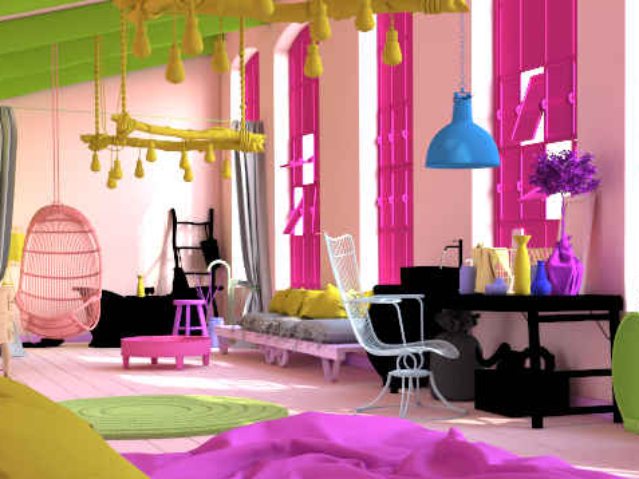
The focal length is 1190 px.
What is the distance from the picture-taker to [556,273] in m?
7.53

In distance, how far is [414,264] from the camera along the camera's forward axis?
411 inches

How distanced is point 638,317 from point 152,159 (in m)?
5.18

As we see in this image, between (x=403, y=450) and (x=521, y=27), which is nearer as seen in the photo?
(x=403, y=450)

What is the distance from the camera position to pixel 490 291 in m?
8.00

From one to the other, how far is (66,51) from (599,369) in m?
7.96

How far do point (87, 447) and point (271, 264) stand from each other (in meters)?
11.7

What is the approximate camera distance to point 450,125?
322 inches

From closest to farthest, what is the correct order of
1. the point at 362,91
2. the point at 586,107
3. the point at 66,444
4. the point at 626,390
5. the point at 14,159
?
1. the point at 66,444
2. the point at 626,390
3. the point at 586,107
4. the point at 362,91
5. the point at 14,159

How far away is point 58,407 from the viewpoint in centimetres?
268

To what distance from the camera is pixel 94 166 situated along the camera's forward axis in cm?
1178

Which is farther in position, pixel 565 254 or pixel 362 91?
pixel 362 91

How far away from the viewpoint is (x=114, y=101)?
15.7 m

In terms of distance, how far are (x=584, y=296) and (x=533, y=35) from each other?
248cm

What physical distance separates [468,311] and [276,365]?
3412 mm

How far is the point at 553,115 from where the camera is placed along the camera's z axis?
872 cm

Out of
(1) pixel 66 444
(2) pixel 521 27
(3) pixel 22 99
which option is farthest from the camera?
(3) pixel 22 99

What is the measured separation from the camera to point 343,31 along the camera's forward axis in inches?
473

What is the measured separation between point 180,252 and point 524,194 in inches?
302

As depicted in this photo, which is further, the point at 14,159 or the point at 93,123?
the point at 93,123

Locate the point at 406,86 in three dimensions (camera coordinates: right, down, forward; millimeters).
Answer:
(812, -1422, 11130)

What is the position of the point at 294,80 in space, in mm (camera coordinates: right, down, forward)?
(-295, -1854, 14055)

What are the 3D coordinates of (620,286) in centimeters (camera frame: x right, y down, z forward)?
(193, 30, 755)
